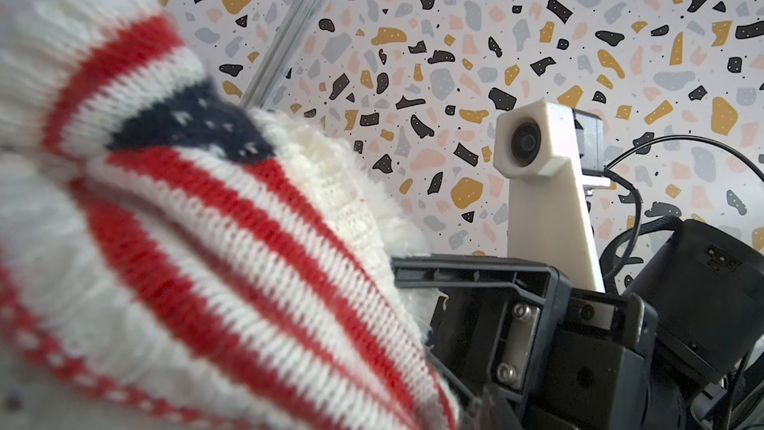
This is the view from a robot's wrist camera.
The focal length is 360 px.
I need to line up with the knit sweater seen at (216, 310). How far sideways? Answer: 0.037 m left or so.
